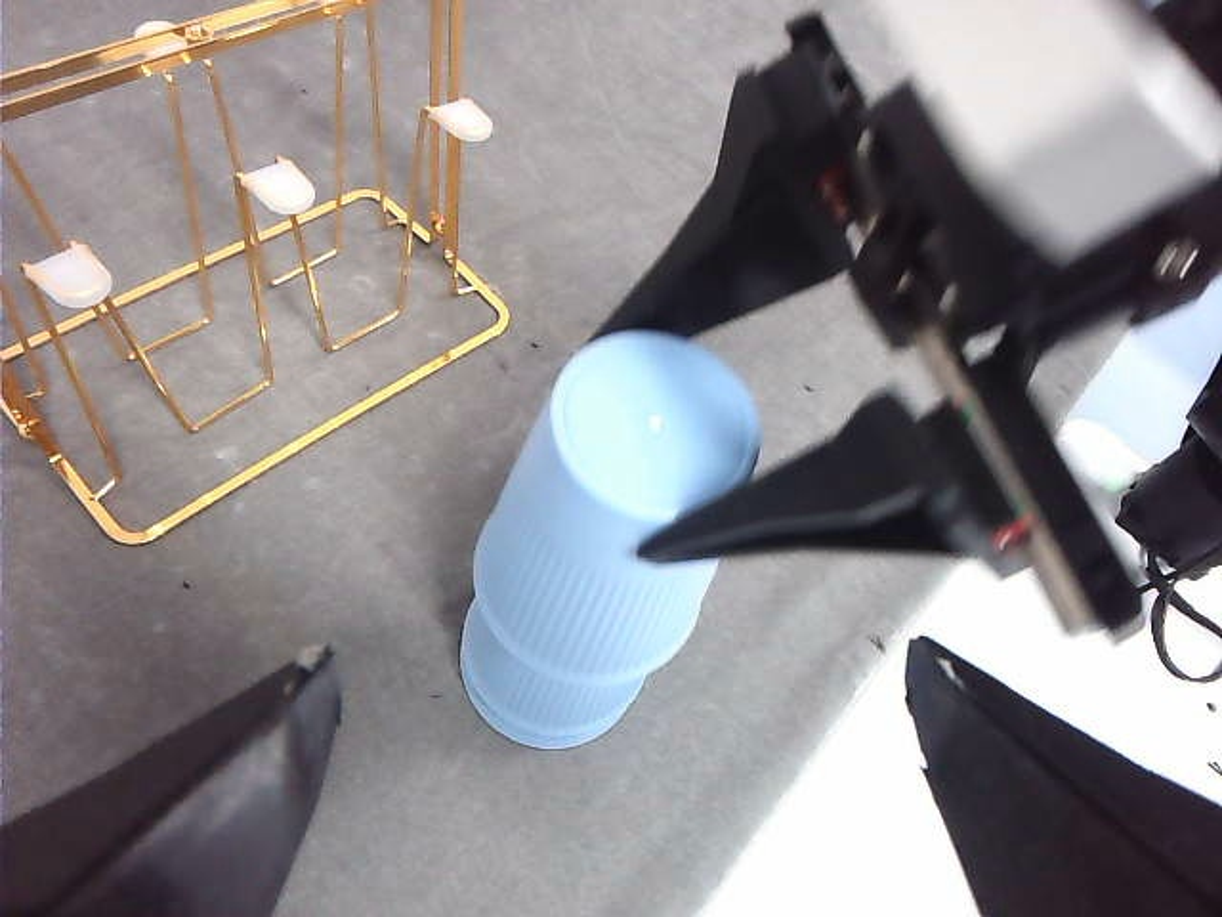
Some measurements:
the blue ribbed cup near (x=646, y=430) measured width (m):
0.07
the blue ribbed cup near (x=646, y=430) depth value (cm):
23
